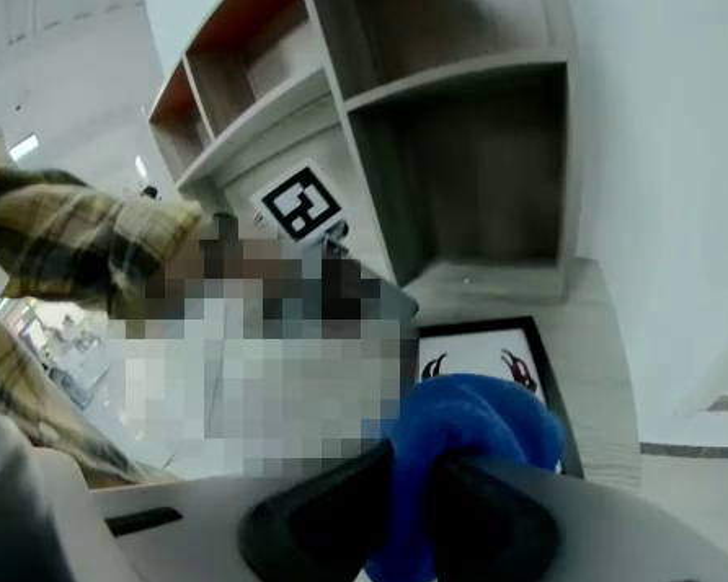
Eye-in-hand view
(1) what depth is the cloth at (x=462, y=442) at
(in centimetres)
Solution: 7.9
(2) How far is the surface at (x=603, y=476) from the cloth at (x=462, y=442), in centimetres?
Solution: 15.6
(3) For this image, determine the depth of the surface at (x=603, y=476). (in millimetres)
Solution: 98
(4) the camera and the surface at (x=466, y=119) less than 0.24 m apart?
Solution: No
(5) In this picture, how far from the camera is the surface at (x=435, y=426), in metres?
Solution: 0.084
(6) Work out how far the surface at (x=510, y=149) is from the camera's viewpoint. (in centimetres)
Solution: 30.4
